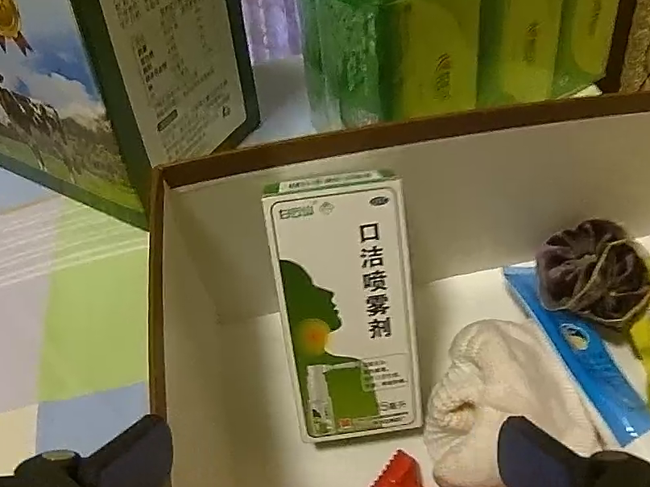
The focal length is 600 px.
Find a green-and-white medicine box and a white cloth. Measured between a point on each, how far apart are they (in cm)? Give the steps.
Green-and-white medicine box: at (335, 232), depth ≈ 23.8 cm
White cloth: at (505, 370), depth ≈ 23.4 cm
Offset across the image ≈ 8.8 cm
Depth offset = 23.8 - 23.4 = 0.4 cm
Straight-line distance = sqrt(offset across the image^2 + depth offset^2) = sqrt(8.8^2 + 0.4^2) = 8.8 cm
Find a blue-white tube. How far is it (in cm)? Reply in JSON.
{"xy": [622, 410], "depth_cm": 25.7}
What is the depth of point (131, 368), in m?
0.318
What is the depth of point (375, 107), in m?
0.352
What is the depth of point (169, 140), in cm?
35.4
